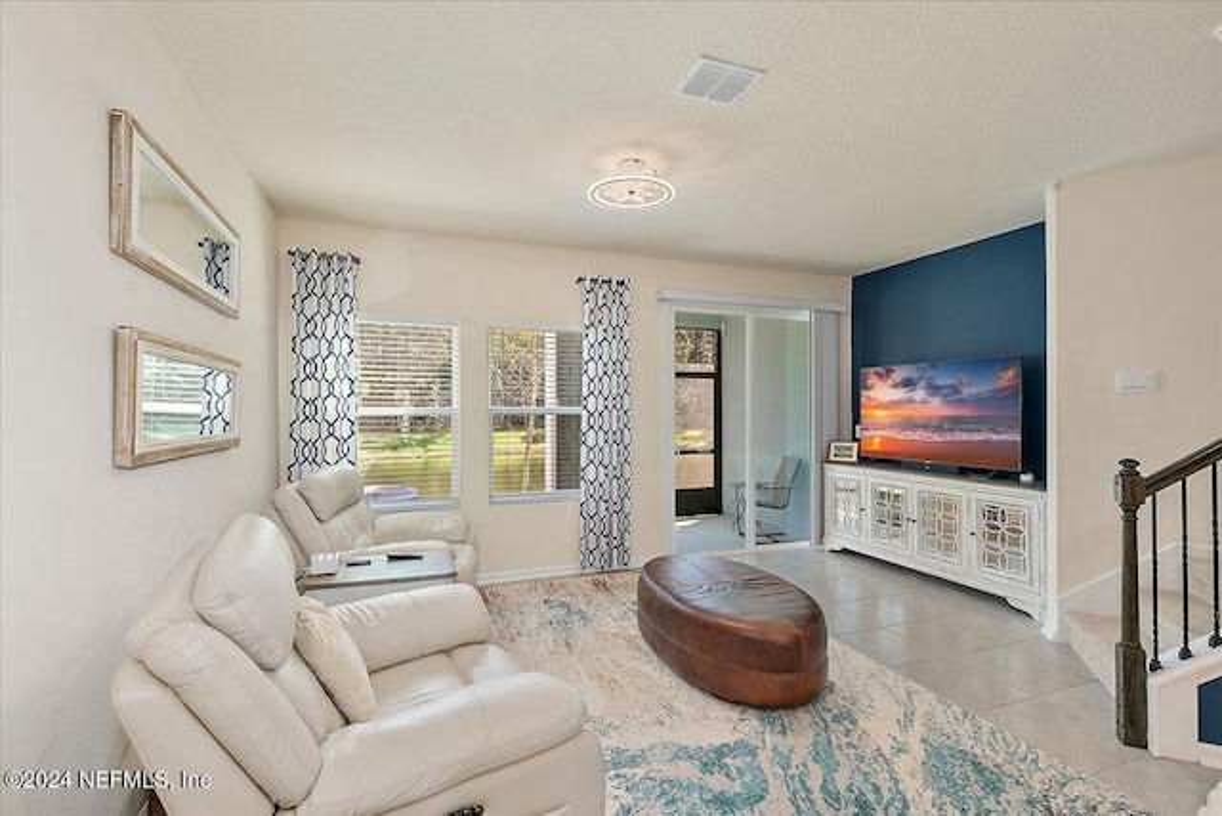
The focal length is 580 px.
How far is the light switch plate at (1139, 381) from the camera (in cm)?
329.3
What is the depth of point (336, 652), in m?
1.65
